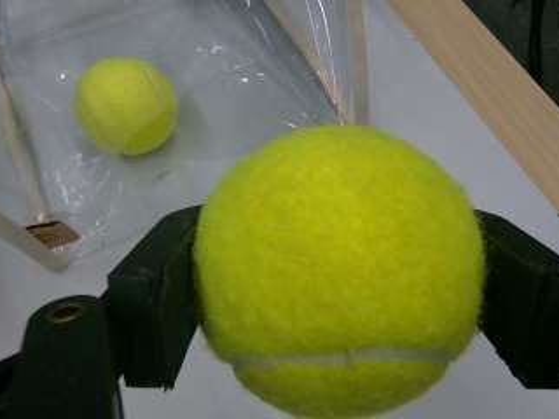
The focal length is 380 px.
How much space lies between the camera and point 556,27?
1.241 metres

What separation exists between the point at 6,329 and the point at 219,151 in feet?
0.606

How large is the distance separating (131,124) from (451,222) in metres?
0.227

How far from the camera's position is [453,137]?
1.030 ft

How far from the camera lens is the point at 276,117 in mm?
315

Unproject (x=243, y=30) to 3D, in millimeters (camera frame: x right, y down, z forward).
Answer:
(-32, -164, 348)

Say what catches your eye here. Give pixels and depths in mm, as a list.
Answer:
- bag (191, 105): 316 mm
- held ball (339, 271): 66 mm

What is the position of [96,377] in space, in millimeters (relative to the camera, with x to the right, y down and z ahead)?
(-24, 23, 52)

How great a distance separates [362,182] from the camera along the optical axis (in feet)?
0.235

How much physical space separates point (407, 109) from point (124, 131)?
0.742ft

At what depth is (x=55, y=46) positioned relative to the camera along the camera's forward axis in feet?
1.092

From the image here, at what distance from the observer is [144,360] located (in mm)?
71

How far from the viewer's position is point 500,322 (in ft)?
0.256

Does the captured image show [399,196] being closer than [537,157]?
Yes

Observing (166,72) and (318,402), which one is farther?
(166,72)

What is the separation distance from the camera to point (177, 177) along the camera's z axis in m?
0.293

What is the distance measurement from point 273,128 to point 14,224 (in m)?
0.186

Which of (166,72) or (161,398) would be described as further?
(166,72)
